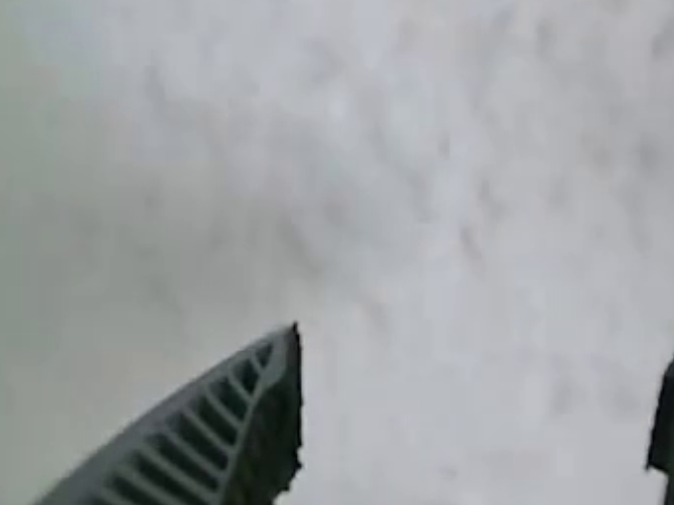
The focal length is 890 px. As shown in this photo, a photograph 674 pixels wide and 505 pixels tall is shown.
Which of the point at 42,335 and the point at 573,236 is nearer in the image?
the point at 573,236

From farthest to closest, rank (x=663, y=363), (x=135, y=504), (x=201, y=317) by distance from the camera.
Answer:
(x=201, y=317) > (x=663, y=363) > (x=135, y=504)

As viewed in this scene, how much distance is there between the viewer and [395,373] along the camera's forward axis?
20.4cm

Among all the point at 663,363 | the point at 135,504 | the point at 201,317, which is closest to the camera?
the point at 135,504

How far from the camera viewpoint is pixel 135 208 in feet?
0.72

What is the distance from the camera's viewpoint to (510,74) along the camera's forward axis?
20.4cm

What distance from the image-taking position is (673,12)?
0.650 feet

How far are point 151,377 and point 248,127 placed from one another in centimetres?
6.4

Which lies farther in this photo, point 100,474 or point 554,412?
point 554,412

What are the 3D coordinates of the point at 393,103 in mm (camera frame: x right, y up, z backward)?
(13, 35, -209)

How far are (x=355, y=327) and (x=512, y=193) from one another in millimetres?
47

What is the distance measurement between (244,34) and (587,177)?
0.09 meters

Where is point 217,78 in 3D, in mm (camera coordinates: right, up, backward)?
(-29, 43, -217)

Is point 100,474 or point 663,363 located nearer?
point 100,474

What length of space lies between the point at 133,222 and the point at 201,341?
0.110 feet

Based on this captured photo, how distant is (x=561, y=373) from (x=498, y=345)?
15 mm

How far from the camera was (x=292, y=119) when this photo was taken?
0.21 meters

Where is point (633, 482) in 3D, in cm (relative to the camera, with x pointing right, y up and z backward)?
(6.3, -4.9, -19.3)

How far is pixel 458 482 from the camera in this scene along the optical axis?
20.0cm

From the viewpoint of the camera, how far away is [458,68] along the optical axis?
8.13 inches

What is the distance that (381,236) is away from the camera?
0.21m

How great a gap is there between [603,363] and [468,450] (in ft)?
0.12

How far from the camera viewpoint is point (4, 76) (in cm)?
22.8
